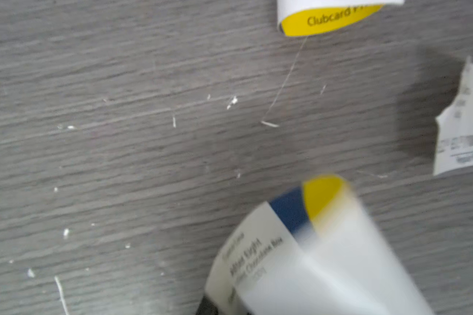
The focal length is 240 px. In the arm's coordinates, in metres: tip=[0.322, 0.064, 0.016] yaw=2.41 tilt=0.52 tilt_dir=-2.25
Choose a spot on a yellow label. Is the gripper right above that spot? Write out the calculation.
Yellow label: at (311, 22)
Spot straight below the gripper: (240, 294)
Error right in the image ≈ 0.027 m
Error up in the image ≈ 0.100 m
Image right, in the arm's axes = (cos(yaw), sin(yaw)) = (cos(2.41), sin(2.41)) = (-0.744, 0.668)
Image up, in the arm's axes = (-sin(yaw), cos(yaw)) = (-0.668, -0.744)
Move = error right * image right + error up * image up = 0.027 * (-0.744, 0.668) + 0.100 * (-0.668, -0.744) = (-0.087, -0.056) m
New position = tip + move = (0.322, 0.064) + (-0.087, -0.056) = (0.235, 0.008) m
Distance to move = sqrt((-0.087)^2 + (-0.056)^2) = 0.103 m
Lined up (within 0.02 m)? 0.103 >= 0.02, so no
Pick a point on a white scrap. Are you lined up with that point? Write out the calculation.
White scrap: at (56, 278)
Spot straight below the gripper: (240, 294)
Error right in the image ≈ -0.074 m
Error up in the image ≈ 0.006 m
Image right, in the arm's axes = (cos(yaw), sin(yaw)) = (cos(2.41), sin(2.41)) = (-0.744, 0.668)
Image up, in the arm's axes = (-sin(yaw), cos(yaw)) = (-0.668, -0.744)
Move = error right * image right + error up * image up = -0.074 * (-0.744, 0.668) + 0.006 * (-0.668, -0.744) = (0.051, -0.054) m
New position = tip + move = (0.322, 0.064) + (0.051, -0.054) = (0.373, 0.010) m
Distance to move = sqrt(0.051^2 + (-0.054)^2) = 0.074 m
Lined up (within 0.02 m)? 0.074 >= 0.02, so no
